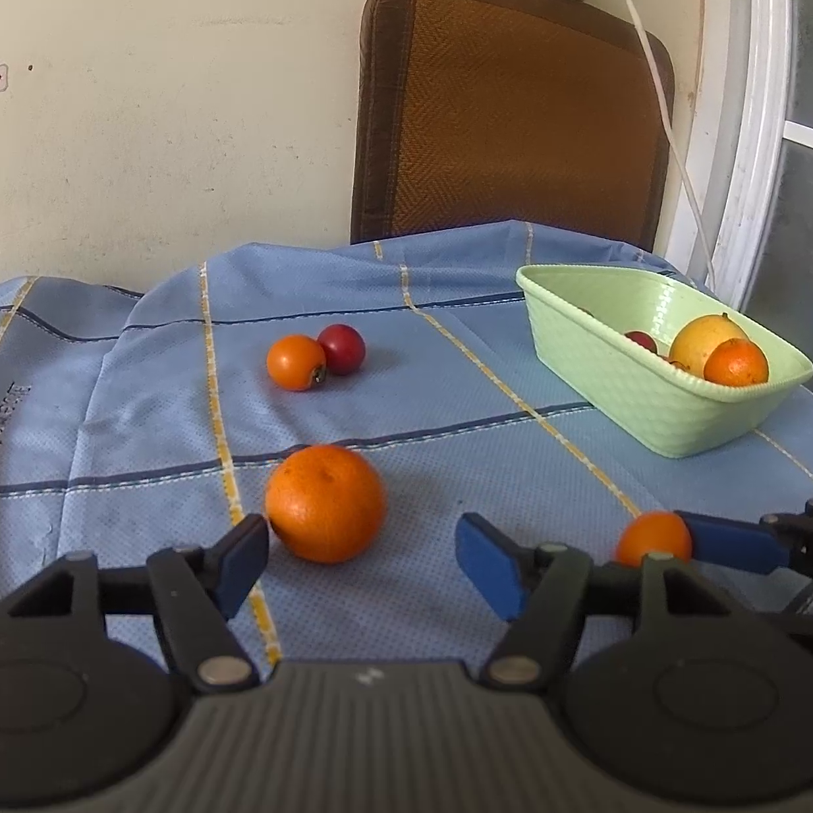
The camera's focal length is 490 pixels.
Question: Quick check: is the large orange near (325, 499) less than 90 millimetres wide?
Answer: yes

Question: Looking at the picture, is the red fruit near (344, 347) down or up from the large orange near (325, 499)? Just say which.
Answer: up

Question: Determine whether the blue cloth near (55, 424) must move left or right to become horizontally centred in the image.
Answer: right

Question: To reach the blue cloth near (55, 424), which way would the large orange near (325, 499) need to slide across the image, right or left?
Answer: left

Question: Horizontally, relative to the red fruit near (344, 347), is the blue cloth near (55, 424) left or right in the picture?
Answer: left

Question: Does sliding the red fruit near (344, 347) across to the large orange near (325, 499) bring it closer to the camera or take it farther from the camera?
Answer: closer

